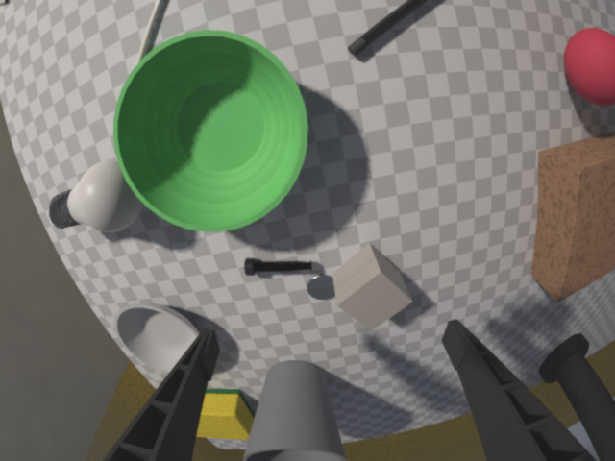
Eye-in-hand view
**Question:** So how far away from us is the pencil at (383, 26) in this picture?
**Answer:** 132 mm.

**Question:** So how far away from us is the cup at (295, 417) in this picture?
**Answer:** 193 mm.

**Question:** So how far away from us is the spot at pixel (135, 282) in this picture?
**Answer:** 216 mm.

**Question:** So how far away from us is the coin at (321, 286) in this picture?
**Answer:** 214 mm.

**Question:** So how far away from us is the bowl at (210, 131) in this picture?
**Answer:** 161 mm.

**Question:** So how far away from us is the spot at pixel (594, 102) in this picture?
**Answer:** 119 mm.

